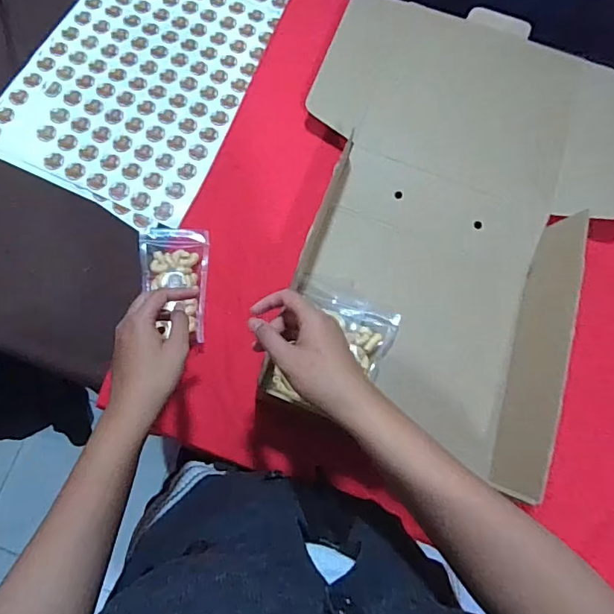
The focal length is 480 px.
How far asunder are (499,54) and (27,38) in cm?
82.0

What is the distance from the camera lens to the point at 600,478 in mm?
685

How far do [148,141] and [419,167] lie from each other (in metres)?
0.43

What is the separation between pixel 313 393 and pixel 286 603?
0.520ft

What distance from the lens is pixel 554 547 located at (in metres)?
0.39

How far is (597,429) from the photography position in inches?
28.18

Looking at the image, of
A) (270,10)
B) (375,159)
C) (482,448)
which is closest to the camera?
(482,448)

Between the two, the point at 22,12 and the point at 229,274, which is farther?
the point at 22,12

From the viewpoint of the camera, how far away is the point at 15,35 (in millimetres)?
723

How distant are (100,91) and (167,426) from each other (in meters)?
0.55

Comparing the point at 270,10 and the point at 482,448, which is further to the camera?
the point at 270,10

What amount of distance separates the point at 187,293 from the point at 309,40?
0.56 m

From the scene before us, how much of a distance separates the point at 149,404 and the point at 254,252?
12.73 inches

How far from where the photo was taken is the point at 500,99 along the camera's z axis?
79.4 centimetres

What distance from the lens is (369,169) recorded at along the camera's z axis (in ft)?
2.40

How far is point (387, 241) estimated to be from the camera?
725 millimetres

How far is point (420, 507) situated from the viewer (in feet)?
1.29

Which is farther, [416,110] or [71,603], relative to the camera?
[416,110]

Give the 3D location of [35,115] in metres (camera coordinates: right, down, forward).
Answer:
(-0.446, -0.314, 0.687)

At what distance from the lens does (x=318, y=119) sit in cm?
73.3

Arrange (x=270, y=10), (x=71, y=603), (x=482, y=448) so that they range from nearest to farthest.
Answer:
1. (x=71, y=603)
2. (x=482, y=448)
3. (x=270, y=10)

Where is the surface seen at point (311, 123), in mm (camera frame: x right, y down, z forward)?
(1, -298, 737)

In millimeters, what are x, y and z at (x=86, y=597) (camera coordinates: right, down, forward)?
(-170, 215, 366)
